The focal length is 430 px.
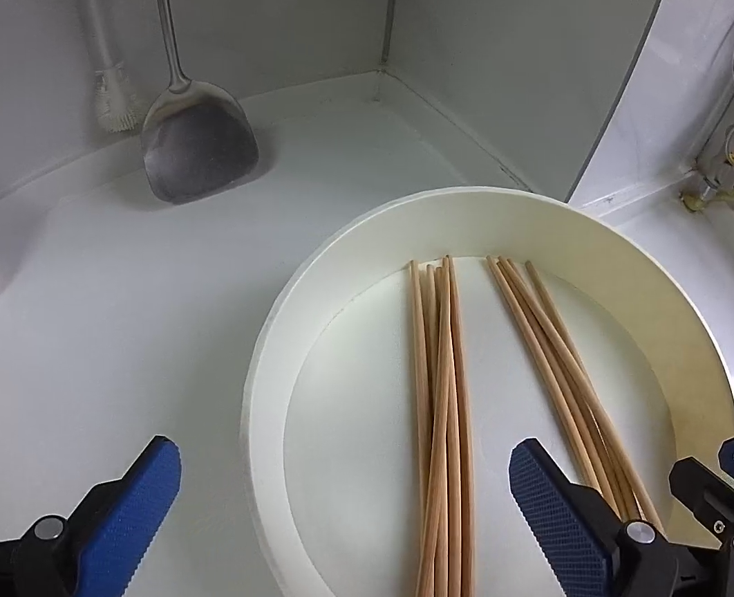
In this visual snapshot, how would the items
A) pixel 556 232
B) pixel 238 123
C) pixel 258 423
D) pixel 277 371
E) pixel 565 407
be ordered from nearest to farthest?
pixel 258 423, pixel 277 371, pixel 565 407, pixel 556 232, pixel 238 123

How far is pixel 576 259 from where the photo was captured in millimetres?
279

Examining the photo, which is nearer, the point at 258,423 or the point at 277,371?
the point at 258,423

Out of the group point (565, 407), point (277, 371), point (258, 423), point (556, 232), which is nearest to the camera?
point (258, 423)

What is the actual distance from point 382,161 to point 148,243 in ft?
0.737

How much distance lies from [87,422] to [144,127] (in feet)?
0.738

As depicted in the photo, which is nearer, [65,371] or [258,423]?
[258,423]

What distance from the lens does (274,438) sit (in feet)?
0.646

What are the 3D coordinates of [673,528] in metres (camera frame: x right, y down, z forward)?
(0.202, 0.143, 0.190)

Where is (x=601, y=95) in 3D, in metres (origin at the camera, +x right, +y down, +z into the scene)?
(0.160, -0.139, 0.232)

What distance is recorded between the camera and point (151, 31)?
27.2 cm

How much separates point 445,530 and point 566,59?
0.310 metres

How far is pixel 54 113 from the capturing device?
0.904ft

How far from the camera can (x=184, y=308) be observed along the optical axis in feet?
0.933

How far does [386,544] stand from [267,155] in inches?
13.47

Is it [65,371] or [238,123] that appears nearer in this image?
[65,371]

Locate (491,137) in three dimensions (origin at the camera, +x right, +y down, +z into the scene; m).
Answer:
(0.111, -0.144, 0.349)

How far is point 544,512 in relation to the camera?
8.9 centimetres

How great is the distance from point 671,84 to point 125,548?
0.404 metres

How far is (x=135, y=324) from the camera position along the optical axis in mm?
273

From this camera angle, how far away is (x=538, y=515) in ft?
0.301

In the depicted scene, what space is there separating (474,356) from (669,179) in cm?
35.6

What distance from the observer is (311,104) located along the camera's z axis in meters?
0.419
